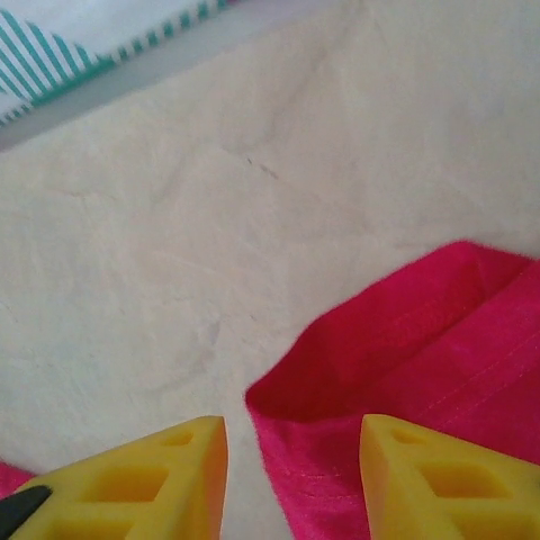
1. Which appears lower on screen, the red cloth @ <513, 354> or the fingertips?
the fingertips
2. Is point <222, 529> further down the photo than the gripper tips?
yes
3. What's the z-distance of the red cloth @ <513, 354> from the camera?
12 cm
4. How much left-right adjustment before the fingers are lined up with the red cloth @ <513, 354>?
6 cm right
